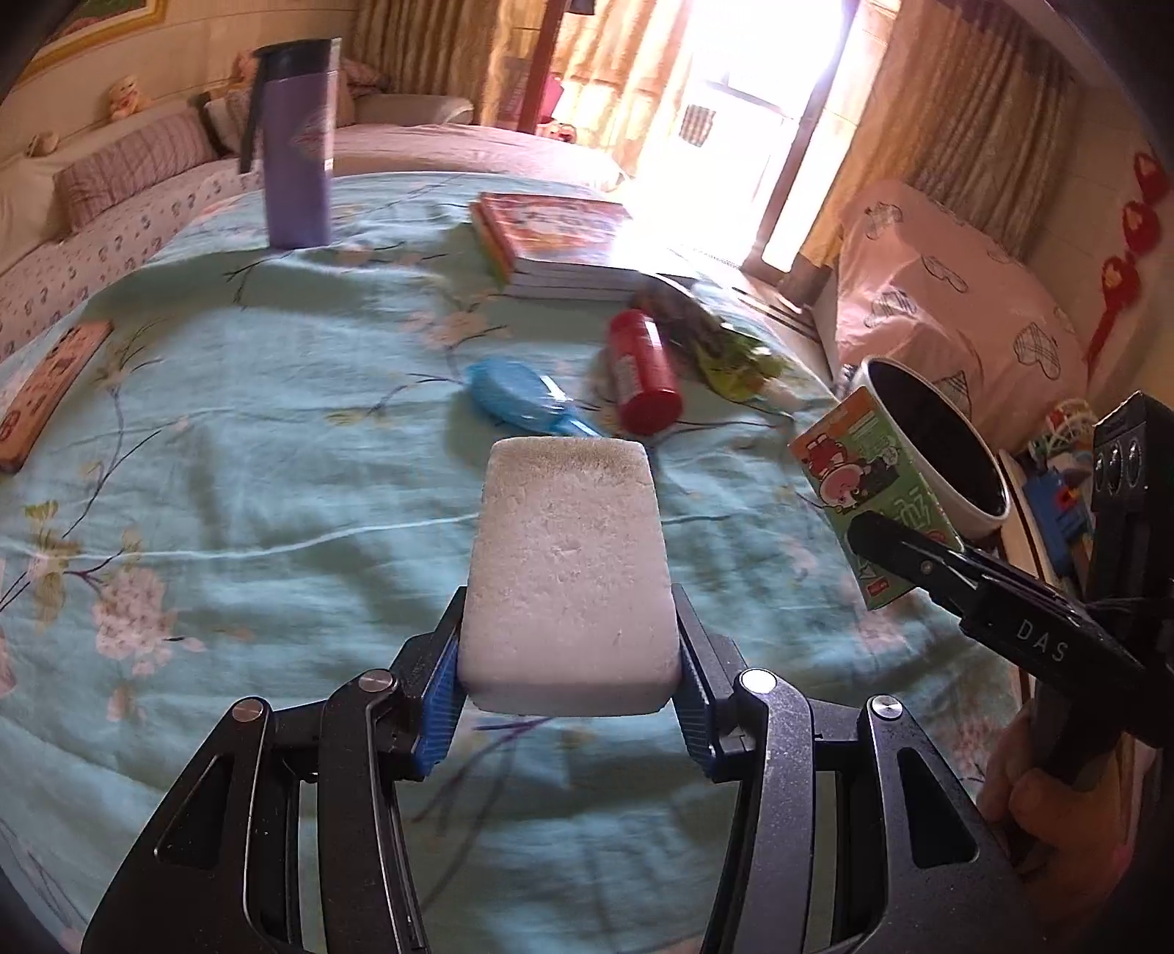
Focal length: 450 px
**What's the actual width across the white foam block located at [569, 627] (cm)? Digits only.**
5

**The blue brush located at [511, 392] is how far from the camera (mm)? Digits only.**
218

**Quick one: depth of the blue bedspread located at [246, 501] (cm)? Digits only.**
16

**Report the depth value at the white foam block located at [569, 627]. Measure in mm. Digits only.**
94

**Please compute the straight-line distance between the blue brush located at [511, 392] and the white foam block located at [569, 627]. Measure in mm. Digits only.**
147

